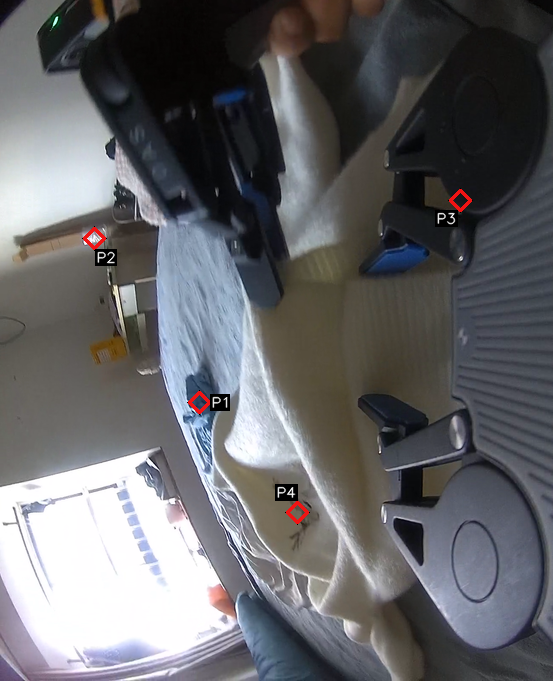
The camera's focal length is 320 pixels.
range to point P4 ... 1.1 feet
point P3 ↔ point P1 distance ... 2.2 feet
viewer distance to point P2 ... 5.3 feet
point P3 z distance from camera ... 0.2 feet
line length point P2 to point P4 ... 6.4 feet
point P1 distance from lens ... 2.2 feet
